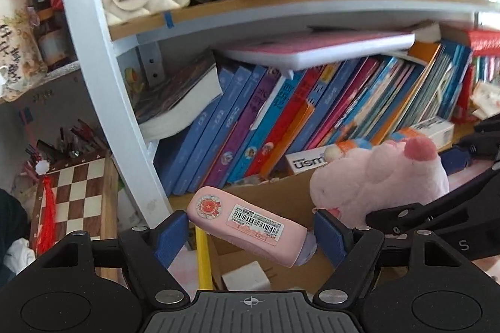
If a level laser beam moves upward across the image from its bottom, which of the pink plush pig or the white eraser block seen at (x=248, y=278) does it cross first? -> the white eraser block
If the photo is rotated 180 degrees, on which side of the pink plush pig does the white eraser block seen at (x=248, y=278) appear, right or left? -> right
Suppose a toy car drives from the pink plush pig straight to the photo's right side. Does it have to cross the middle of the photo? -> no
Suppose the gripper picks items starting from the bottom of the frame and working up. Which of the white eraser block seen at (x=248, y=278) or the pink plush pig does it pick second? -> the pink plush pig
